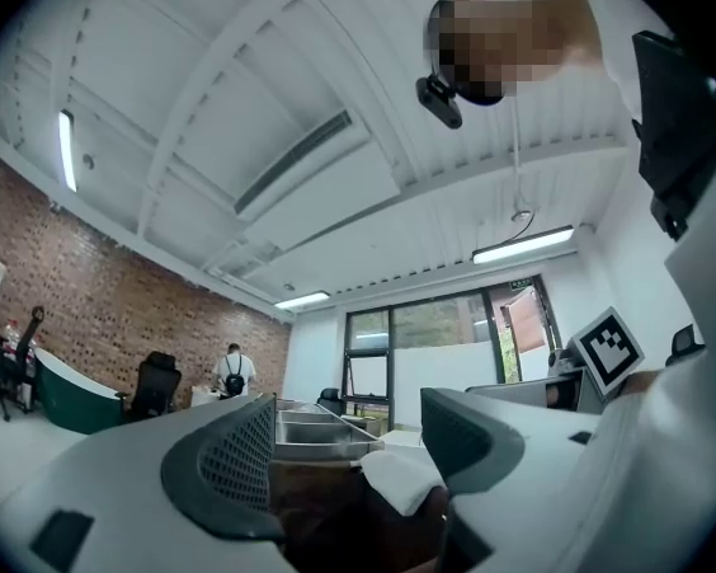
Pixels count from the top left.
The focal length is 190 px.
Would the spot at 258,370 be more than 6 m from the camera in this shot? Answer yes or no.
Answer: no
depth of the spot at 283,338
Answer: 4.21 m
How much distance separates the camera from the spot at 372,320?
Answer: 3.82 m
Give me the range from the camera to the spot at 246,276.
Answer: 3.05 m
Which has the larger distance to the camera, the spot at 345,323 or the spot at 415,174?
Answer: the spot at 345,323
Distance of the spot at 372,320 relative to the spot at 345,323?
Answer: 0.58 m
